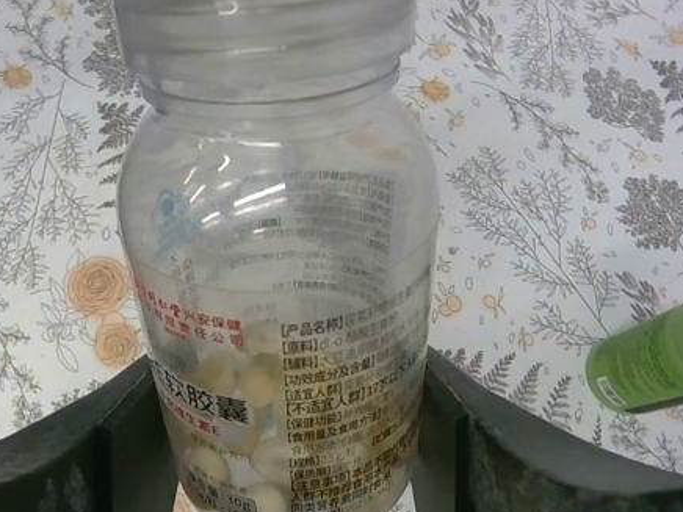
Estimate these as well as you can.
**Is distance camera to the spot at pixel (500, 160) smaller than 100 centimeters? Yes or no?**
Yes.

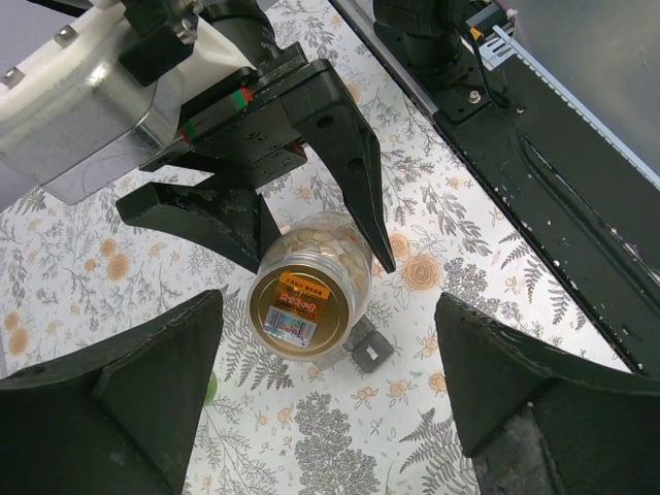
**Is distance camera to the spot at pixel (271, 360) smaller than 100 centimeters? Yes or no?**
Yes.

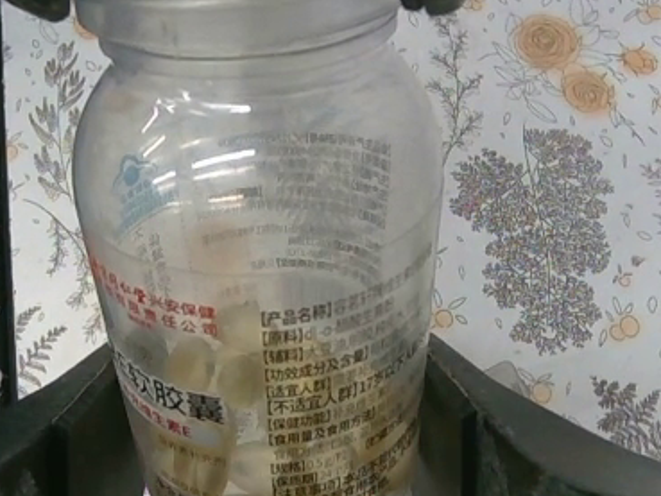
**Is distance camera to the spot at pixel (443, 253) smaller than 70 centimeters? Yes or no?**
Yes.

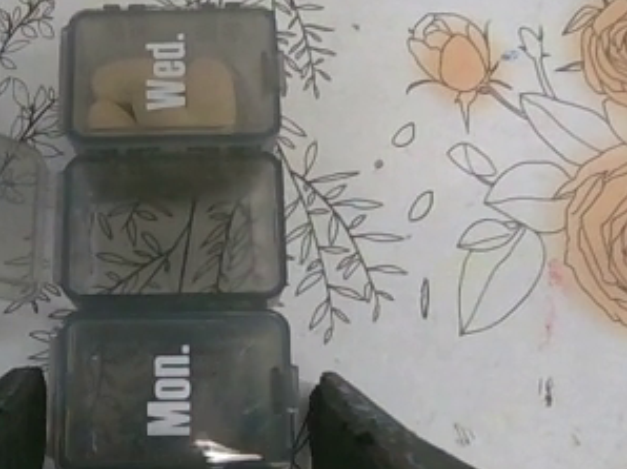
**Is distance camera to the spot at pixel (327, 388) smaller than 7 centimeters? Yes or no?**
No.

